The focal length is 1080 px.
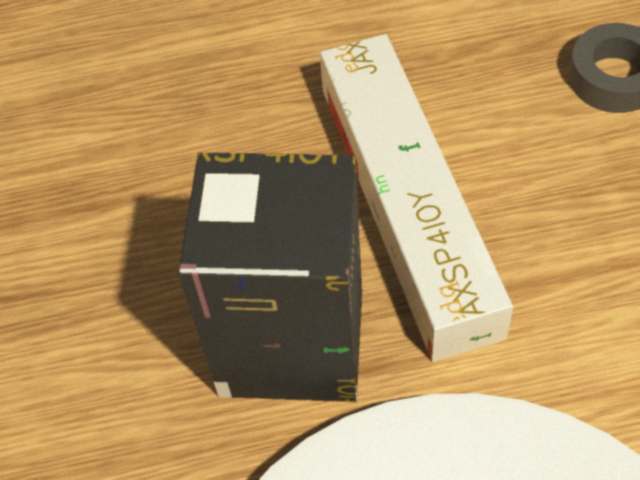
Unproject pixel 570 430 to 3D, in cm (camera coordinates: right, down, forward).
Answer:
(12.2, 9.3, 52.6)

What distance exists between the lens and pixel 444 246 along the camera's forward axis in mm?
564

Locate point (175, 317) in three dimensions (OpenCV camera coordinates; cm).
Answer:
(-8.0, 4.3, 59.4)

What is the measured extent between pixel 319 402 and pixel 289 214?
5.22 inches

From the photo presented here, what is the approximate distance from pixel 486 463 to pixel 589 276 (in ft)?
0.423

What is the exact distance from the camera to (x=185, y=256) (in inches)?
18.24

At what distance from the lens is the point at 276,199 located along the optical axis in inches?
18.75

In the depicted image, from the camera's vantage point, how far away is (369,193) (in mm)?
612

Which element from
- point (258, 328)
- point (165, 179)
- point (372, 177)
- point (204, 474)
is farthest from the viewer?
point (165, 179)

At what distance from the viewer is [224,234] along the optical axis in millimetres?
468

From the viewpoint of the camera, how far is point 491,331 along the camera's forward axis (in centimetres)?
56.1

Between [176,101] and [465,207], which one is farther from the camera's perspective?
[176,101]

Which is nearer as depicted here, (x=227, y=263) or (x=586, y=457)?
(x=227, y=263)

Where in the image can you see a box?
[415, 200]

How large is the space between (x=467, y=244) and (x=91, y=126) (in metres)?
0.254

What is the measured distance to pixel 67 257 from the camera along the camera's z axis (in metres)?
0.620

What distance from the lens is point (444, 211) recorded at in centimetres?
57.6

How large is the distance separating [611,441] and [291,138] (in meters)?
0.262
